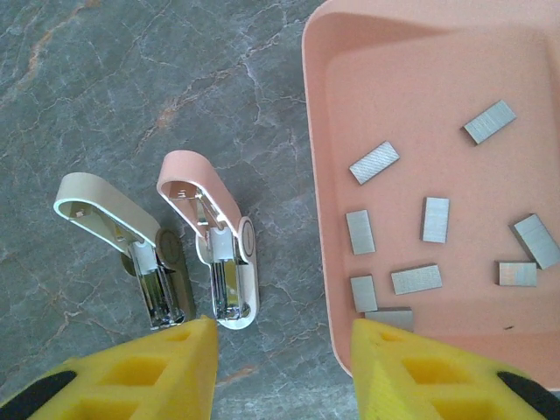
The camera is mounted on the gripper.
Gripper-frame vertical error to the staples? Use cm. Answer: Around 1.3 centimeters up, I think.
Gripper-frame vertical error to the tray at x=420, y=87? Use cm. Answer: Around 4.9 centimeters up, I think.
Relative to the gripper, how far over to the left or right is the tray? Use cm. Answer: 7.6 centimeters to the right.
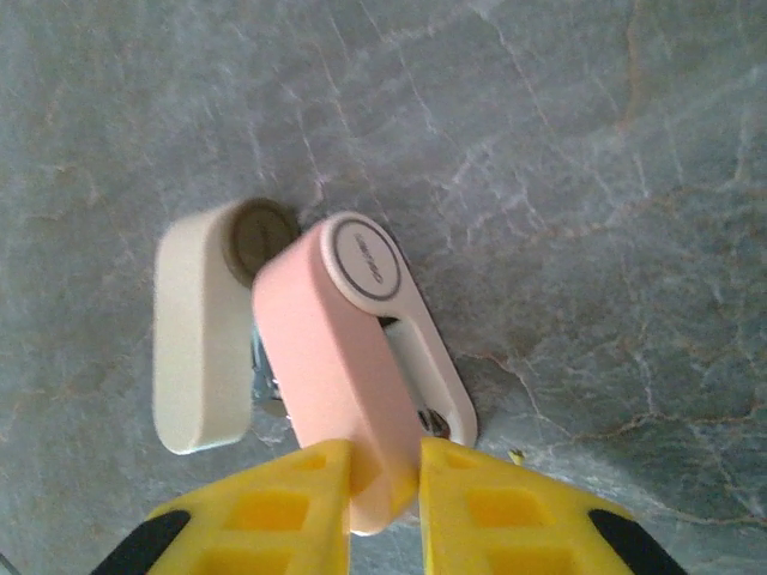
Gripper-frame vertical error to the mini stapler at x=336, y=361? Use cm. Answer: Around 1.9 centimeters up, I think.
Relative to the gripper, how far over to the left or right is the mini stapler at x=336, y=361? Use cm. Answer: 1.1 centimeters to the left.
